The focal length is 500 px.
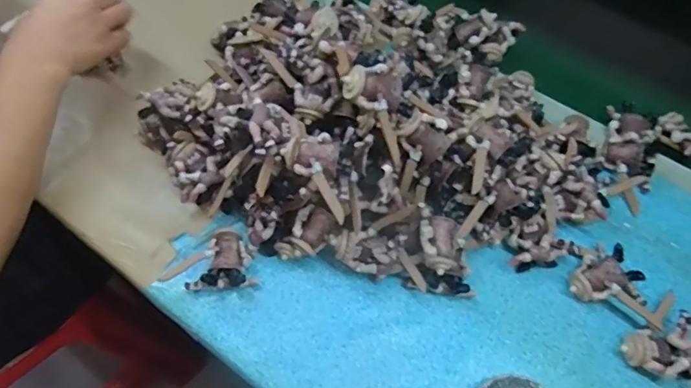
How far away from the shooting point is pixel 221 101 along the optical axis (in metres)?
0.477

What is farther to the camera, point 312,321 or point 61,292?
point 61,292

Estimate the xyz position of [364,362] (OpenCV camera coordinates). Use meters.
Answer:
(0.017, 0.148, 0.442)

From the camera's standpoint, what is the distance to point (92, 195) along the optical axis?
519 mm

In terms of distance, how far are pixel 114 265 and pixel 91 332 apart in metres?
0.430

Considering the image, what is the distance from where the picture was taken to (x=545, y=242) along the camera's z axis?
46.7 cm

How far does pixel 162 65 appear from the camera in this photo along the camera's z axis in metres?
0.605

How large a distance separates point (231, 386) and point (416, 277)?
0.850 metres

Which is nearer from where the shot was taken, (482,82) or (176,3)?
(482,82)

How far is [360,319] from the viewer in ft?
1.506

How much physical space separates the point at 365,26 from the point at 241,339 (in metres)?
0.356

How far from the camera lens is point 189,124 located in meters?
0.482

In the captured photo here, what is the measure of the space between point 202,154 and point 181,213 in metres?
0.067

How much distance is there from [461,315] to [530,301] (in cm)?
6.6

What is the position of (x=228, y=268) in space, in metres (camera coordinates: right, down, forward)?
(-0.106, 0.068, 0.458)

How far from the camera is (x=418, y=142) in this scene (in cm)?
43.2

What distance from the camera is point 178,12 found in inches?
27.10

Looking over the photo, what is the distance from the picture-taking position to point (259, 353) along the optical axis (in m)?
0.445

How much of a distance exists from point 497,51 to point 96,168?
18.77 inches

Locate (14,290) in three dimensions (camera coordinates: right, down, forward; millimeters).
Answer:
(-369, 108, 561)

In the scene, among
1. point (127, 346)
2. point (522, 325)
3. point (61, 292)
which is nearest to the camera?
point (522, 325)

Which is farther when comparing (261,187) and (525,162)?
(525,162)

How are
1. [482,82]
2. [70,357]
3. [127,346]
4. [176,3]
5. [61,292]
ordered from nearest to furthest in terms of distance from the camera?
[482,82] < [61,292] < [176,3] < [127,346] < [70,357]
